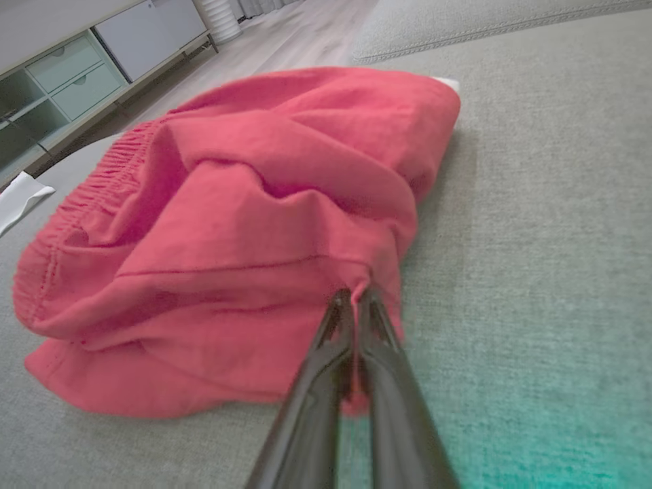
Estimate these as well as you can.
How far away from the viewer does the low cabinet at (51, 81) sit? ~176.8 cm
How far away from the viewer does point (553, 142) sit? ~13.9 cm
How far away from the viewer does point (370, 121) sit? ~12.3 cm
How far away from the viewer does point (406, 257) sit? ~12.6 cm
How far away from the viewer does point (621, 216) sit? ~10.5 cm
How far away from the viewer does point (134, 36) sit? ~214.6 cm
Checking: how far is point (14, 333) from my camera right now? ~20.1 cm
